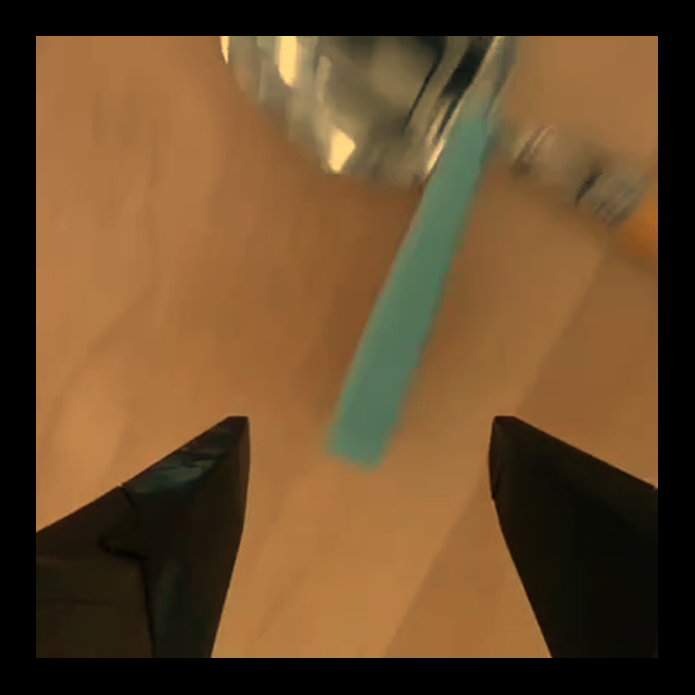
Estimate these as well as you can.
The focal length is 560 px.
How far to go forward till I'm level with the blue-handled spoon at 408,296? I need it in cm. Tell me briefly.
Looks like 3.0cm.
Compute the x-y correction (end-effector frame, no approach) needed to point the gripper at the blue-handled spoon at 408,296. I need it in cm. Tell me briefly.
1.1cm to the right and 2.3cm up, then it's aligned.
